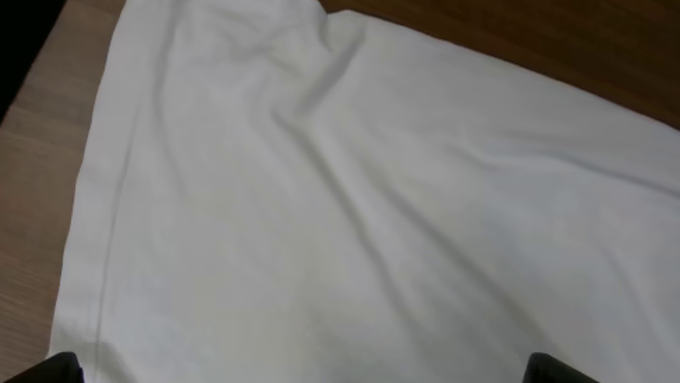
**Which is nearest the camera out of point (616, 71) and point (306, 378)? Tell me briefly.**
Pretty sure it's point (306, 378).

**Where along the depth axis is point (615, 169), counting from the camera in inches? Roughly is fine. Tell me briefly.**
The depth is 13 inches.

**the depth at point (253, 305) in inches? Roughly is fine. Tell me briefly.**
11 inches from the camera.

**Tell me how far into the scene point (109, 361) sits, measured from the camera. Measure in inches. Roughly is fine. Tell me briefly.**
That's 10 inches.

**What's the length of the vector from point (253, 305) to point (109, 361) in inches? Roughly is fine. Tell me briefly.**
4 inches or so.

